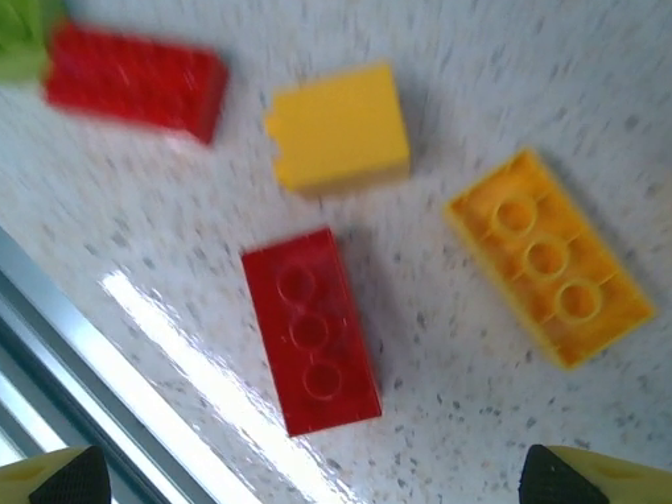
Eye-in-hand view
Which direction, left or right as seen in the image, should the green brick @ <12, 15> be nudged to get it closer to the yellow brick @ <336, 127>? right
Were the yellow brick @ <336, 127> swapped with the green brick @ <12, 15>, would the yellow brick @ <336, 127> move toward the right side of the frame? no
